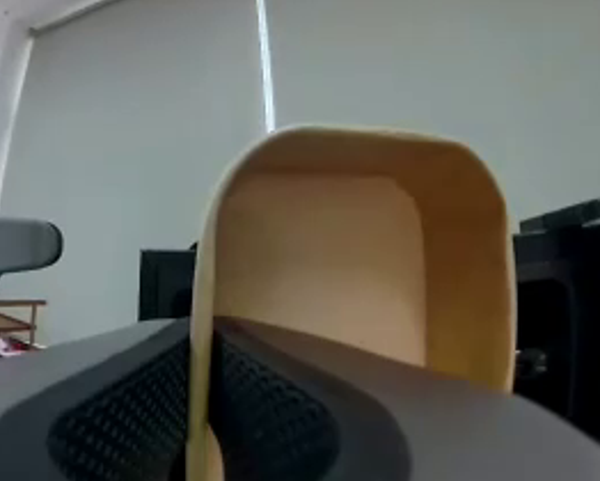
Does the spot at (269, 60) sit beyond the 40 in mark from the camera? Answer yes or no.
yes
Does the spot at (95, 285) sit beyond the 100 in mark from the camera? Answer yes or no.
no
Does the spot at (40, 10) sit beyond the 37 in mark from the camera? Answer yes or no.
yes
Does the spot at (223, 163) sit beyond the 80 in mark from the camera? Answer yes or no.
no
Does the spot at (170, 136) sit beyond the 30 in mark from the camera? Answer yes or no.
yes
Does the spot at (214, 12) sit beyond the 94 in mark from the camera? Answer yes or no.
no
